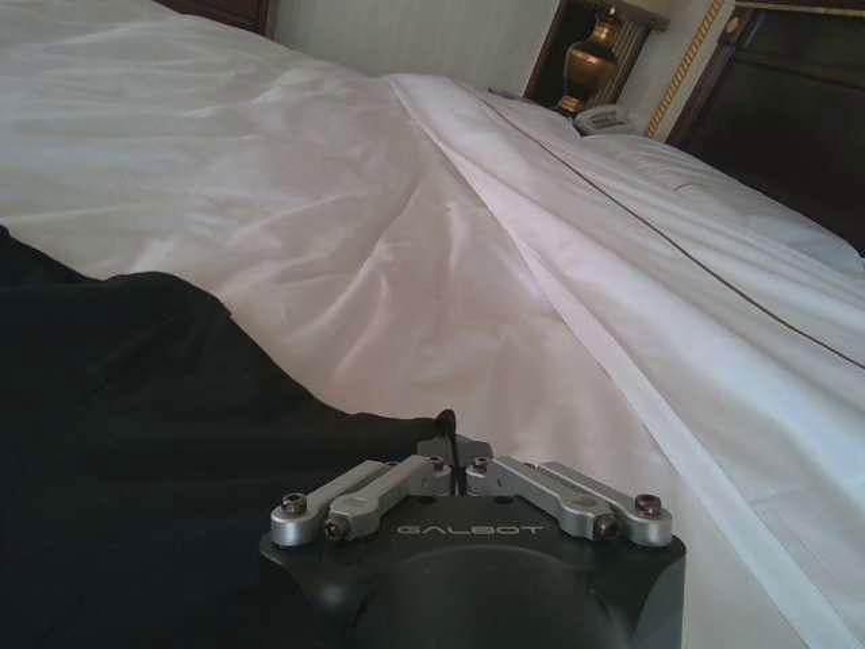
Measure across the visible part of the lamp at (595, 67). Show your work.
Physical size ≈ 20.4 cm
Edge pixels: (570, 46), (610, 79)
Size in pixels = √((610 − 570)² + (79 − 46)²) = 52 px
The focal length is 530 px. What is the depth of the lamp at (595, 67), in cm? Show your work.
Distance = focal length × physical size / size in pixels = 530 × 20.4 / 52 = 207.9 cm
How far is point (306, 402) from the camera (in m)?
0.292
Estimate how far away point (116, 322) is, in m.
0.302
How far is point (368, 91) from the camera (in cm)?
113.6
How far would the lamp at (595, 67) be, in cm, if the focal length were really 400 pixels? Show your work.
Distance = focal length × physical size / size in pixels = 400 × 20.4 / 52 = 156.9 cm
